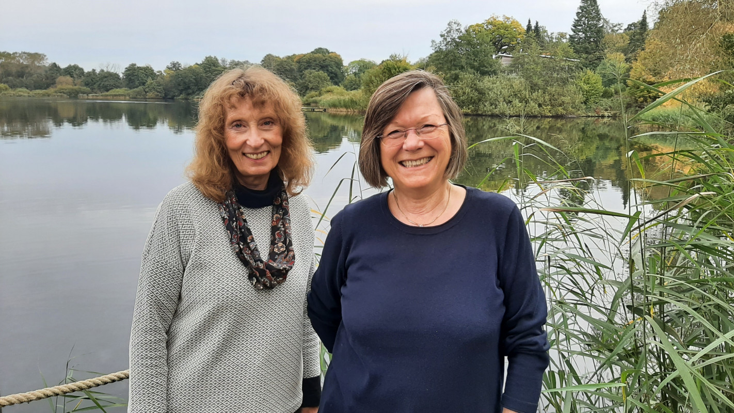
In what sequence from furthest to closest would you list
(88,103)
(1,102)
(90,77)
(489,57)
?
(489,57) → (88,103) → (1,102) → (90,77)

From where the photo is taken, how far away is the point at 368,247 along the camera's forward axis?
1270 millimetres

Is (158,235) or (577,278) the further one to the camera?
(577,278)

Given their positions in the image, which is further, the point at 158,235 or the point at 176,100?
the point at 176,100

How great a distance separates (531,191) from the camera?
286 centimetres

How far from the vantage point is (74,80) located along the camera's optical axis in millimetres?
8500

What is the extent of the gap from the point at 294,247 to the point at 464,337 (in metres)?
0.58

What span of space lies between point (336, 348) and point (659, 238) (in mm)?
1498

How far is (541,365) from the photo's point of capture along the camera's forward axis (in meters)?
1.19

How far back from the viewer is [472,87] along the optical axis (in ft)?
81.7

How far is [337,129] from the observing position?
61.2ft

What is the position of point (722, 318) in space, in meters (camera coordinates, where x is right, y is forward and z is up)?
(1.12, 1.62, -0.35)

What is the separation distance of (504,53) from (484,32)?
9.98 m

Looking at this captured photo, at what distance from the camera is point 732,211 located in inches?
66.9

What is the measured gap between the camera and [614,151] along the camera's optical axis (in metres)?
14.2

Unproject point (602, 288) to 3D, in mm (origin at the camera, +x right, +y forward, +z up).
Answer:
(1070, 2338, -375)

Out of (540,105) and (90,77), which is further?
(540,105)

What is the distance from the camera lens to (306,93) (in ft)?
86.6

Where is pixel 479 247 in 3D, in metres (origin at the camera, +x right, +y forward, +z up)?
(0.26, 1.19, -0.09)

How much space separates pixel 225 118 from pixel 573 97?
22.8m

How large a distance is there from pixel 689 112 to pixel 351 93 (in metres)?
26.9

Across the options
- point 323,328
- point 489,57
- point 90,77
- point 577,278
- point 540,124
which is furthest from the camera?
point 489,57

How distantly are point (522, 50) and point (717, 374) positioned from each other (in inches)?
1350
